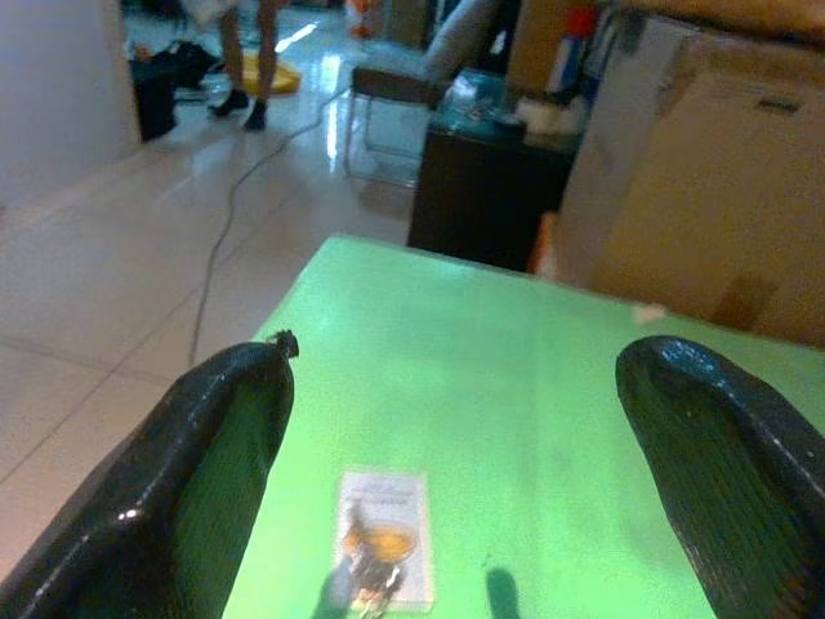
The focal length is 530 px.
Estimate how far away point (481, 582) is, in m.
0.277
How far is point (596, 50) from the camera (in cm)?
104.1
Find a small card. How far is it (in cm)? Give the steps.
Pixel: (382, 540)
Endpoints: (335, 545), (428, 541)
Apparent size = √((428 − 335)² + (545 − 541)²) = 93 px
True size ≈ 5.0 cm
Distance = focal length × true size / apparent size = 530 × 5.0 / 93 = 28.5 cm
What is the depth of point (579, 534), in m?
0.312
